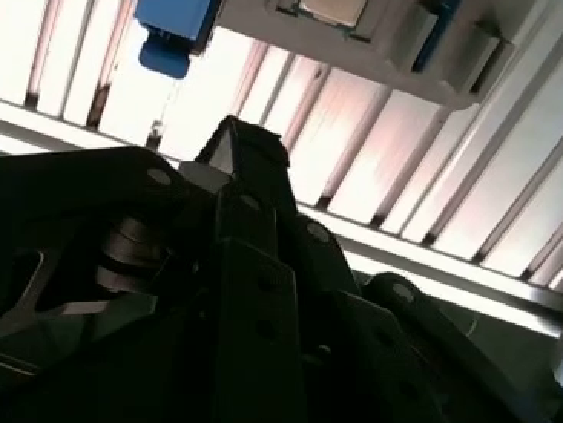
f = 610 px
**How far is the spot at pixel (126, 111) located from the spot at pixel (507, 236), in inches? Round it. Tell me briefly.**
The spot at pixel (126, 111) and the spot at pixel (507, 236) are 11 inches apart.

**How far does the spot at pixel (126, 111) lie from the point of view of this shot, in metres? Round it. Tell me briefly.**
In camera coordinates, the spot at pixel (126, 111) has a depth of 0.37 metres.

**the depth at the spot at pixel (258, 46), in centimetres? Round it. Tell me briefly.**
Looking through the camera, the spot at pixel (258, 46) is about 35 centimetres away.

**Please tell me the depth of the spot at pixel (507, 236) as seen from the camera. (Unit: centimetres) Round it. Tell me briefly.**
The spot at pixel (507, 236) lies at roughly 44 centimetres from the camera.

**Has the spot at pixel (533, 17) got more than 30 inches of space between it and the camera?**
no

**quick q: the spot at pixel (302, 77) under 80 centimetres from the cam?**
yes

